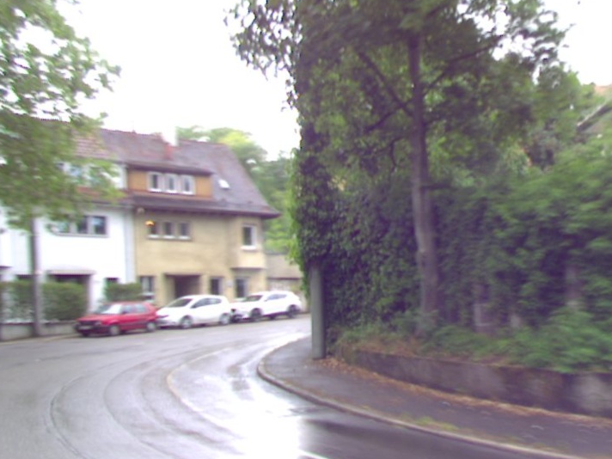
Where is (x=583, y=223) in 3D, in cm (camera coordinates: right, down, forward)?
(366, -9, 1097)

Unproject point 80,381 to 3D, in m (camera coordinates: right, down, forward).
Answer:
(-5.22, 3.48, 20.75)

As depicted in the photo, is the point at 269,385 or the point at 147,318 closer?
the point at 269,385

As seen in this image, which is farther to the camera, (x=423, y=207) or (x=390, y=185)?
(x=390, y=185)

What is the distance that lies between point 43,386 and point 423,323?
365 inches

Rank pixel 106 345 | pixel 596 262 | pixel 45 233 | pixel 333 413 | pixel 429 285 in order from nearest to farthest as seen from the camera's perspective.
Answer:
pixel 596 262, pixel 333 413, pixel 429 285, pixel 106 345, pixel 45 233

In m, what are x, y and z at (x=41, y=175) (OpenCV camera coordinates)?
(-8.51, -1.63, 29.66)

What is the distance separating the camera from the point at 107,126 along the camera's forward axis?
28.3m

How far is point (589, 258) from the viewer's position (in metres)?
11.4

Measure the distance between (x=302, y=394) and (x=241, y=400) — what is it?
1.04 m

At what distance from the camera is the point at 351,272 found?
18841mm

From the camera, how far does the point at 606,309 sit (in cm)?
1086

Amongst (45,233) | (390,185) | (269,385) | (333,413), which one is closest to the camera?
(333,413)

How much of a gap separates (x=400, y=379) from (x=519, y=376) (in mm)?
3461

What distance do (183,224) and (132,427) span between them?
3500 cm

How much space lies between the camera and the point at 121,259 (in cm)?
4487

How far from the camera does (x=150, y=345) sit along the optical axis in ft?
122

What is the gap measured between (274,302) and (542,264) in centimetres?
3499

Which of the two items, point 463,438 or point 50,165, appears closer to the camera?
point 463,438

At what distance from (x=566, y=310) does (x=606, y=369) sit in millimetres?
1587

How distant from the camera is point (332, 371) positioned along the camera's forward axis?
728 inches

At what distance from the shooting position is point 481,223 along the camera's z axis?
13.2m

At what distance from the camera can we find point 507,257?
12.5 m
